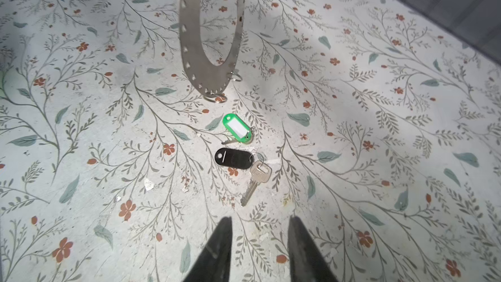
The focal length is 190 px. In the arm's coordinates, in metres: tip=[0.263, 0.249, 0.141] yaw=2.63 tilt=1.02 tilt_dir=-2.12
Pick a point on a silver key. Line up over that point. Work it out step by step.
Silver key: at (260, 170)
Spot straight below the gripper: (252, 236)
Gap right in the image ≈ 0.008 m
Gap up in the image ≈ 0.065 m
Image right, in the arm's axes = (cos(yaw), sin(yaw)) = (cos(2.63), sin(2.63)) = (-0.872, 0.490)
Image up, in the arm's axes = (-sin(yaw), cos(yaw)) = (-0.490, -0.872)
Move = gap right * image right + gap up * image up = 0.008 * (-0.872, 0.490) + 0.065 * (-0.490, -0.872) = (-0.039, -0.053) m
New position = tip + move = (0.263, 0.249) + (-0.039, -0.053) = (0.224, 0.196) m
Length of the move = sqrt((-0.039)^2 + (-0.053)^2) = 0.066 m
Lined up to begin with (within 0.02 m)? 0.066 >= 0.02, so no
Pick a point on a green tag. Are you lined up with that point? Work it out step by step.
Green tag: at (232, 122)
Spot straight below the gripper: (252, 236)
Gap right in the image ≈ -0.030 m
Gap up in the image ≈ 0.127 m
Image right, in the arm's axes = (cos(yaw), sin(yaw)) = (cos(2.63), sin(2.63)) = (-0.872, 0.490)
Image up, in the arm's axes = (-sin(yaw), cos(yaw)) = (-0.490, -0.872)
Move = gap right * image right + gap up * image up = -0.030 * (-0.872, 0.490) + 0.127 * (-0.490, -0.872) = (-0.036, -0.125) m
New position = tip + move = (0.263, 0.249) + (-0.036, -0.125) = (0.227, 0.124) m
Length of the move = sqrt((-0.036)^2 + (-0.125)^2) = 0.130 m
Lined up (within 0.02 m)? 0.130 >= 0.02, so no
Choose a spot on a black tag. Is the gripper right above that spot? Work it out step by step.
Black tag: at (228, 157)
Spot straight below the gripper: (252, 236)
Gap right in the image ≈ -0.032 m
Gap up in the image ≈ 0.081 m
Image right, in the arm's axes = (cos(yaw), sin(yaw)) = (cos(2.63), sin(2.63)) = (-0.872, 0.490)
Image up, in the arm's axes = (-sin(yaw), cos(yaw)) = (-0.490, -0.872)
Move = gap right * image right + gap up * image up = -0.032 * (-0.872, 0.490) + 0.081 * (-0.490, -0.872) = (-0.012, -0.086) m
New position = tip + move = (0.263, 0.249) + (-0.012, -0.086) = (0.251, 0.163) m
Length of the move = sqrt((-0.012)^2 + (-0.086)^2) = 0.087 m
Lined up (within 0.02 m)? 0.087 >= 0.02, so no
